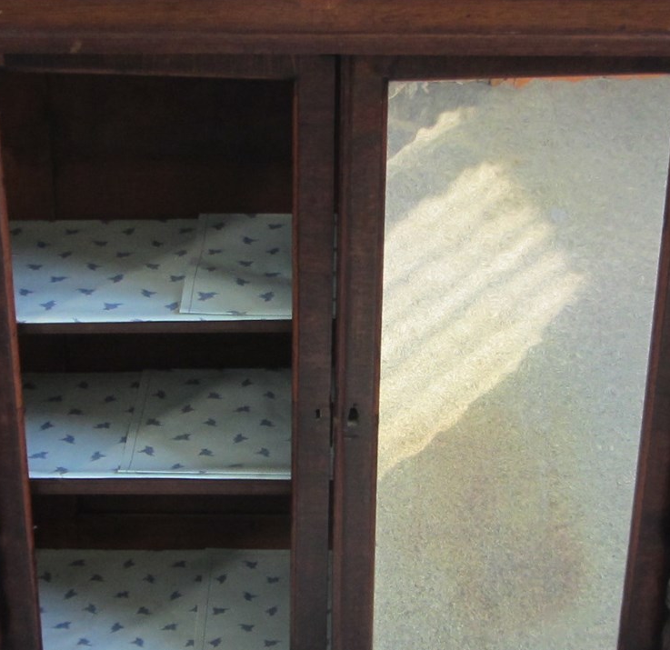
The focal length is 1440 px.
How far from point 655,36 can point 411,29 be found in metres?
0.22

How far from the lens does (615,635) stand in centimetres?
159

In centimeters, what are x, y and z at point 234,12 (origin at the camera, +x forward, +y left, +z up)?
(127, 9, 28)

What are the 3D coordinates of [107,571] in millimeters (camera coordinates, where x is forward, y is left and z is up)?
(1751, 278, -301)

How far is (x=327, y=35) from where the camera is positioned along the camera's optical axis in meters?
1.28

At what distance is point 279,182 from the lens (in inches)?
66.4

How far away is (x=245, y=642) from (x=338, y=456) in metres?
0.30

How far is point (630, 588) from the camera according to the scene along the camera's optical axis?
156 centimetres

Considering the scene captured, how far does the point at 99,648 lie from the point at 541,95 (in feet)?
2.63

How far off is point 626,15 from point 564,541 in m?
0.58

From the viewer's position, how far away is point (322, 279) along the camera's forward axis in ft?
4.59

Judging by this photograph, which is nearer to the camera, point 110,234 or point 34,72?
point 34,72

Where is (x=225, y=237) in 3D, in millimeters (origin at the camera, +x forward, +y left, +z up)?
(1616, 123, 98)

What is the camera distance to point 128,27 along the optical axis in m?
1.28

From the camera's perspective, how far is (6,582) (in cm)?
155

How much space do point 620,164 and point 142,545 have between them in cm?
81

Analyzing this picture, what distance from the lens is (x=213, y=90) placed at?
1.65m

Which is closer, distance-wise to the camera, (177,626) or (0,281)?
(0,281)

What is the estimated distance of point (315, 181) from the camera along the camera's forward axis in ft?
4.43

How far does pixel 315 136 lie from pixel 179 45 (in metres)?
0.15
